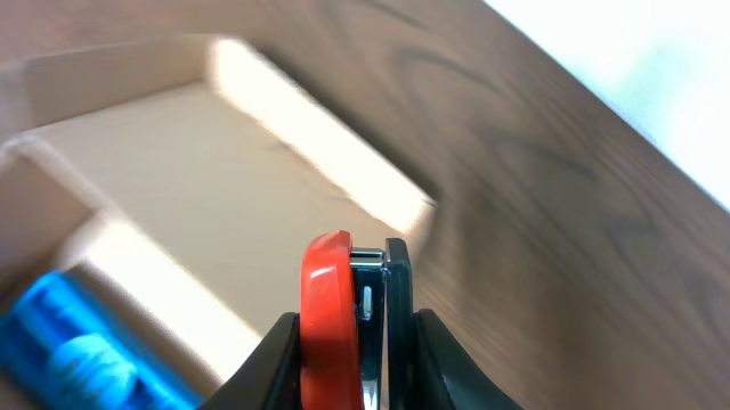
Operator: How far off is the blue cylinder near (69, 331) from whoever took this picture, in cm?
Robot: 24.4cm.
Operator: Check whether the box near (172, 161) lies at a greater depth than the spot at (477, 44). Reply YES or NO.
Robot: NO.
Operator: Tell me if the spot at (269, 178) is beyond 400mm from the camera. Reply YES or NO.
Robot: NO.
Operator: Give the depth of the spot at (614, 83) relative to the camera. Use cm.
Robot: 33.4cm.
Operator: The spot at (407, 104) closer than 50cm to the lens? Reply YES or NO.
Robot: YES.
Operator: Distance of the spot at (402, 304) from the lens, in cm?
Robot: 7.9cm.
